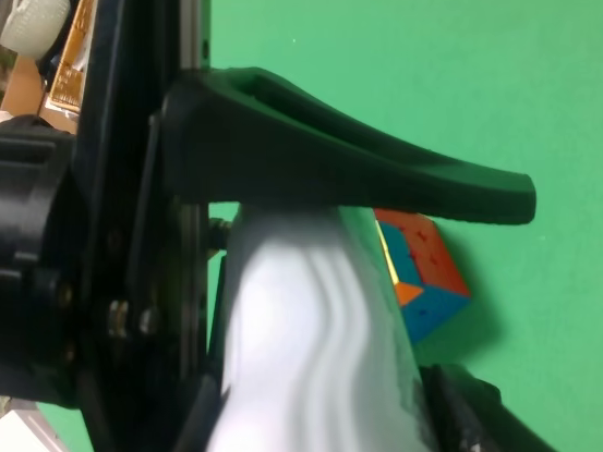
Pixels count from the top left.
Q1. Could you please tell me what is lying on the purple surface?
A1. The surface is actually green rather than purple, and a colorful cube is lying on it.

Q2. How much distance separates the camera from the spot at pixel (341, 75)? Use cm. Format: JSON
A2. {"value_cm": 46.3}

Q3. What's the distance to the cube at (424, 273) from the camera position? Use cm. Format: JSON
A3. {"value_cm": 31.7}

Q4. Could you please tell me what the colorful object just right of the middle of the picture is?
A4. It looks like a puzzle cube with red, blue, orange and yellow faces.

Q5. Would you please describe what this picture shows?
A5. A black gripper is seen close up with a blurry, shiny whitish object in front of it, above a green surface where a colorful puzzle cube sits, with some clutter at the left edge.

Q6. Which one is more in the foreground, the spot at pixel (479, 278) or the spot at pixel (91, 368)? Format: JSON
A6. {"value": "spot at pixel (91, 368)"}

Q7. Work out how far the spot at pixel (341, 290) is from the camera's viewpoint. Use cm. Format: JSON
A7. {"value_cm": 10.9}

